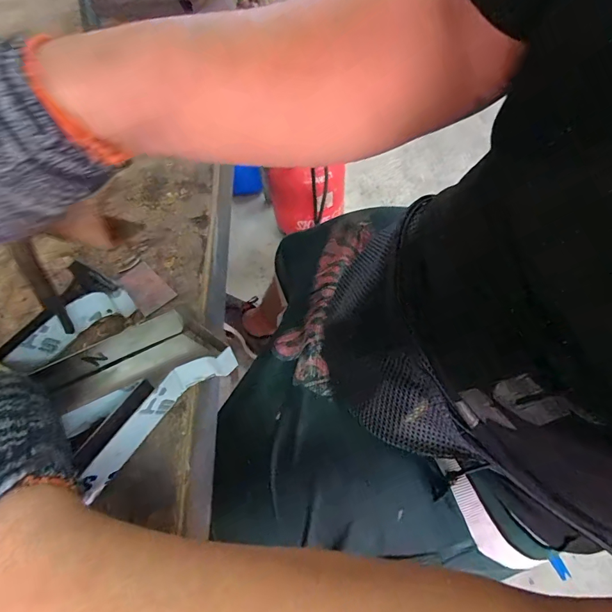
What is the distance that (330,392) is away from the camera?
0.380 metres

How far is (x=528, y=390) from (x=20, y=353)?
0.995 feet

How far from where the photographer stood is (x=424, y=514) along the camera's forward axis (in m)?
0.306

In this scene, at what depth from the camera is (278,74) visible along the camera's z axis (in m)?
0.177

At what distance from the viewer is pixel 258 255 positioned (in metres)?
1.299

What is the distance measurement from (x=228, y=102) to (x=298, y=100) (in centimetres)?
3.6

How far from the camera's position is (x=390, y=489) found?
0.313m

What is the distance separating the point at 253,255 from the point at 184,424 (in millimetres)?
1106

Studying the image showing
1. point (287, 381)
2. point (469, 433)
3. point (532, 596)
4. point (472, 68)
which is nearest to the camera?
point (532, 596)

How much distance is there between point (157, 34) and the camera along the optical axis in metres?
0.153

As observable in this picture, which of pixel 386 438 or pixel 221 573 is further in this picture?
pixel 386 438

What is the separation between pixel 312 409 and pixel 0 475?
268 mm

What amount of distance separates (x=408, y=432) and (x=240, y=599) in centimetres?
21.6

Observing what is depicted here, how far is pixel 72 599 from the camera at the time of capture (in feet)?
0.388

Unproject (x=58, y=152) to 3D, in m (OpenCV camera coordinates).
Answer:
(-0.095, -0.059, 0.147)

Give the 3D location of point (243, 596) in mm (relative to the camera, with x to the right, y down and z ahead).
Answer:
(-21, 97, 128)

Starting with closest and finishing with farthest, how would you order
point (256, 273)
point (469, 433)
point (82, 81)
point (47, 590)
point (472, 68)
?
1. point (47, 590)
2. point (82, 81)
3. point (472, 68)
4. point (469, 433)
5. point (256, 273)

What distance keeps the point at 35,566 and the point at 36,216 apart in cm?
12.6

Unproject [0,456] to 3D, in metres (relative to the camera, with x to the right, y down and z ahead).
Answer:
(-0.112, 0.055, 0.139)

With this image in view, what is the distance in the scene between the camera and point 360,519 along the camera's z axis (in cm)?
30.7

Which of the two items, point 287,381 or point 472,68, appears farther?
point 287,381

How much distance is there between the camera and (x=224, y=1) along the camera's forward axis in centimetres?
58.5

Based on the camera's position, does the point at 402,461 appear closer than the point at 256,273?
Yes
